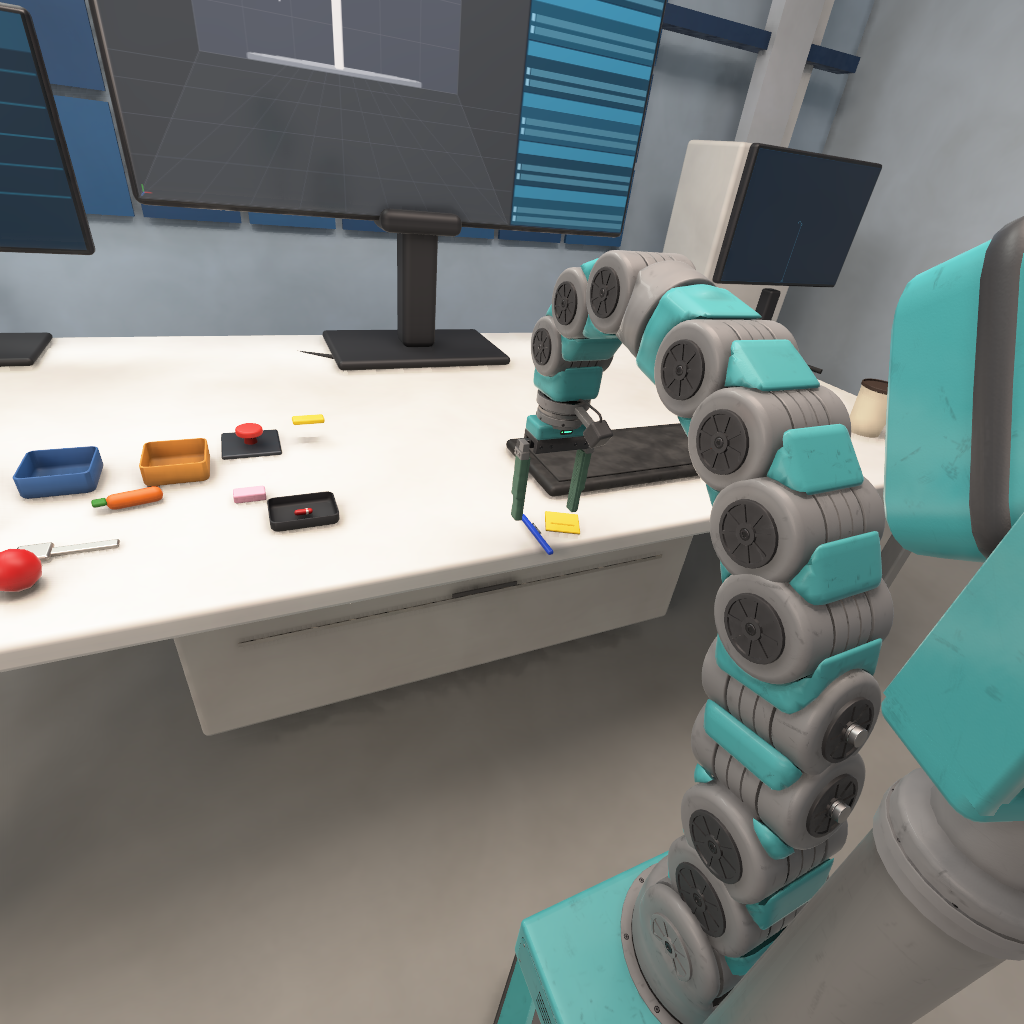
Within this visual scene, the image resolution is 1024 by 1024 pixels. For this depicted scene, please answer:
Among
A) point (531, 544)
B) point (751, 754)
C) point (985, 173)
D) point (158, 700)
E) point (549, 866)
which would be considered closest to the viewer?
point (751, 754)

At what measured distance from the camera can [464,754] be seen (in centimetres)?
131.3

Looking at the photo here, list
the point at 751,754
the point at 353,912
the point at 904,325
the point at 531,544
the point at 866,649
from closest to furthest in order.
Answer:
the point at 904,325 → the point at 866,649 → the point at 751,754 → the point at 531,544 → the point at 353,912

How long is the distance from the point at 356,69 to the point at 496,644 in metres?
1.310

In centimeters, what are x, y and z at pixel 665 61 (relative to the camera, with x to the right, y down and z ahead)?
(70.8, -207.8, 254.4)

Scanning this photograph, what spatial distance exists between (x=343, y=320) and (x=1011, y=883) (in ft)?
9.100

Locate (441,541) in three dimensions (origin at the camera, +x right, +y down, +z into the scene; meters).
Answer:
(-0.103, 0.043, 0.808)

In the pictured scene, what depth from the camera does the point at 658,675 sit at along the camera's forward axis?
1.586 metres

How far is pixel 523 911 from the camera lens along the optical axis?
41.45 inches

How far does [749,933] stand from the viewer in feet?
1.547

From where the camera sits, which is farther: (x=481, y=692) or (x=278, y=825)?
(x=481, y=692)

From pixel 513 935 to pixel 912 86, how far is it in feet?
12.613

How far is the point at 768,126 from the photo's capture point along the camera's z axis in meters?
2.620

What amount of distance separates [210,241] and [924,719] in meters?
2.703

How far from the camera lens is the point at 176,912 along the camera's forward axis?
0.993 m

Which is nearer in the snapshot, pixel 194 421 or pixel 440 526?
pixel 440 526

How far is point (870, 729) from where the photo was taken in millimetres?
433

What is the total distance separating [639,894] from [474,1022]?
537 millimetres

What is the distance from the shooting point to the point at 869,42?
9.309 ft

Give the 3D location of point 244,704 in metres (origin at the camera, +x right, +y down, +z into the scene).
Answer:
(-0.572, 0.412, 1.180)

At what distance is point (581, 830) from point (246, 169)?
1567 mm

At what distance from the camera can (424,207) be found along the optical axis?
4.322ft

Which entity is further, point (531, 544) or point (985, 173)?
point (985, 173)
